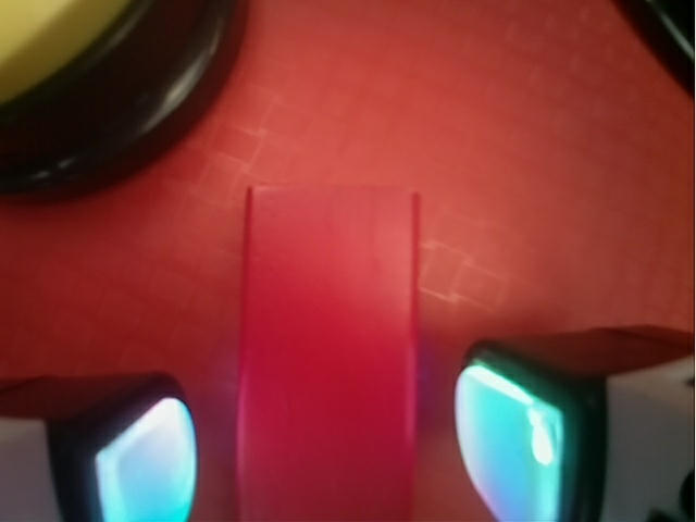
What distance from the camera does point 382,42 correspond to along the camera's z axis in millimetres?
76

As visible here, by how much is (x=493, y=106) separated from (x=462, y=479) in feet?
0.26

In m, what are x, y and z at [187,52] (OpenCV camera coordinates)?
(-0.026, -0.039, 0.063)

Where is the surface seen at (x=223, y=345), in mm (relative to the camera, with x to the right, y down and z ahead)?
(-21, 16, 71)

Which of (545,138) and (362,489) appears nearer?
(362,489)

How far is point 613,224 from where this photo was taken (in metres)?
0.08

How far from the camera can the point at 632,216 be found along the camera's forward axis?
77 mm

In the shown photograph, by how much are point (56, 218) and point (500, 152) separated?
0.10m

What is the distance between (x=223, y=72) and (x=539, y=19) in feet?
0.25

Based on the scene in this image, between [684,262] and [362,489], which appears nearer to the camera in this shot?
[362,489]

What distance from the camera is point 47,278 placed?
0.07 meters

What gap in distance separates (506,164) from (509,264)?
0.02 meters

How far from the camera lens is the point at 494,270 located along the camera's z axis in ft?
0.24

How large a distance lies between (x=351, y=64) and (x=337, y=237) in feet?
0.14

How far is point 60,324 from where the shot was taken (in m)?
0.07

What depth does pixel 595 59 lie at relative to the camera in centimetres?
8.0

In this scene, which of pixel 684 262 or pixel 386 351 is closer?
pixel 386 351

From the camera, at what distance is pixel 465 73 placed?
7.7cm

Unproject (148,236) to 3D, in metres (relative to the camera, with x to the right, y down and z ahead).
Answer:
(-0.037, -0.006, 0.071)

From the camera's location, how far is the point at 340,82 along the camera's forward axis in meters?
0.07

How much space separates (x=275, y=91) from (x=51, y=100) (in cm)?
4.1
